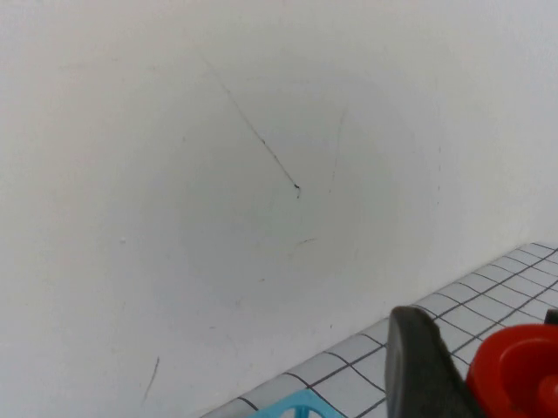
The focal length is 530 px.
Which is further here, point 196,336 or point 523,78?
point 523,78

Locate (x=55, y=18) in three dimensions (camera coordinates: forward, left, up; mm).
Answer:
(233, 98, 85)

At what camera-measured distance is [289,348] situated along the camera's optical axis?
41.6cm

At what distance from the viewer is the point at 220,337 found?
1.178 ft

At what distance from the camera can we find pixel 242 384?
387 mm

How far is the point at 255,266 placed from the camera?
0.364 metres

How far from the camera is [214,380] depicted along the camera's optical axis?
1.202 feet

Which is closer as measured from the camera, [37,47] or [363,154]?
[37,47]

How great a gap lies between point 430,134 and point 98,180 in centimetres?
31.3

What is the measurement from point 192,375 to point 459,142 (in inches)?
13.40

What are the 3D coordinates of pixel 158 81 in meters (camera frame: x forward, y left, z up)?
(0.275, 0.063, 0.068)

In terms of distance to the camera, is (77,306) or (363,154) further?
(363,154)

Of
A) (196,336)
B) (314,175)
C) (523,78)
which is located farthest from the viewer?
(523,78)

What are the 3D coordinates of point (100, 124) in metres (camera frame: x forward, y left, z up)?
(0.260, 0.088, 0.044)

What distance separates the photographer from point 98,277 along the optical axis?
28.3cm

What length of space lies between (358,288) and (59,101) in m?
0.301

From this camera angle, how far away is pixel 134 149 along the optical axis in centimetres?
27.6

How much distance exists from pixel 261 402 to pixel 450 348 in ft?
0.632

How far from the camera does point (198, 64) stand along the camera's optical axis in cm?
28.9

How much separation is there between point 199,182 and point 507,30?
38.4 centimetres

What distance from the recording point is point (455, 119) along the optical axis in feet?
1.650

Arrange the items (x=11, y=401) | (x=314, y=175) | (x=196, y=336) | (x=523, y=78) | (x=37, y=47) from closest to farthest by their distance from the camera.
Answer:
1. (x=37, y=47)
2. (x=11, y=401)
3. (x=196, y=336)
4. (x=314, y=175)
5. (x=523, y=78)

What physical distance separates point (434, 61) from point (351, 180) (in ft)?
0.431
